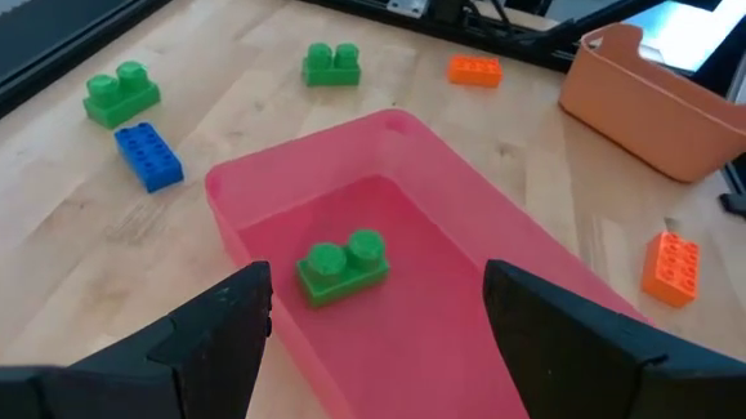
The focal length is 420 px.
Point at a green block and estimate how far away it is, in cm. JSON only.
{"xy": [123, 94], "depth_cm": 38.7}
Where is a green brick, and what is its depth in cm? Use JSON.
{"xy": [331, 68], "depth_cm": 47.2}
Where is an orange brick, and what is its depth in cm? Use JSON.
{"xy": [673, 253], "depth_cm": 35.3}
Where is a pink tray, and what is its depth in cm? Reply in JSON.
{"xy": [394, 355], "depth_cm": 28.2}
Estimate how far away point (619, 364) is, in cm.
6.1
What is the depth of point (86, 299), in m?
0.278
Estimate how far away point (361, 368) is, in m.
0.273
